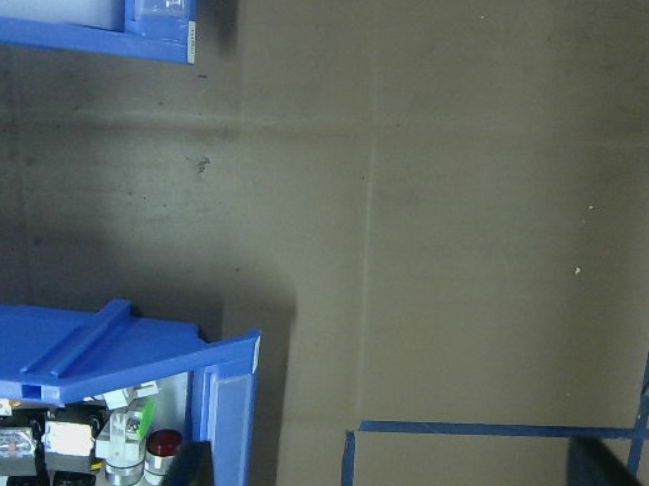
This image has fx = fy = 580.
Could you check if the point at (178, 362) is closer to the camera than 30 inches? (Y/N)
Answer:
Y
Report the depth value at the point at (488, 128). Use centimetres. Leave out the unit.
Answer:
41.2
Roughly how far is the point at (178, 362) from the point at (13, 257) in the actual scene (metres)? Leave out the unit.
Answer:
0.177
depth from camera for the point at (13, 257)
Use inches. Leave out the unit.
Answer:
17.6
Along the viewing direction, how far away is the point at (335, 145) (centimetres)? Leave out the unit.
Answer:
41.8
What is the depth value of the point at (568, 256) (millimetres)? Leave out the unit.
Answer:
433
